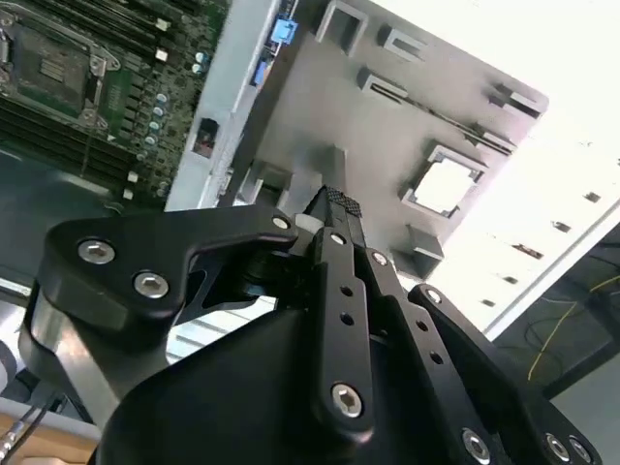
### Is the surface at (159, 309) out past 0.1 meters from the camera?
no

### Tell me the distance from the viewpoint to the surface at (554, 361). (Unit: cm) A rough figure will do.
164 centimeters or so.

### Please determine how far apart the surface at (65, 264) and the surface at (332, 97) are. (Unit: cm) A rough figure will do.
They're about 30 centimeters apart.

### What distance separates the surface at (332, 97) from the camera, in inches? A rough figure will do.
I'd estimate 13 inches.

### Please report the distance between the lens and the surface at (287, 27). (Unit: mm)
193 millimeters, roughly.

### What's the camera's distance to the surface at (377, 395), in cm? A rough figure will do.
8 centimeters, roughly.

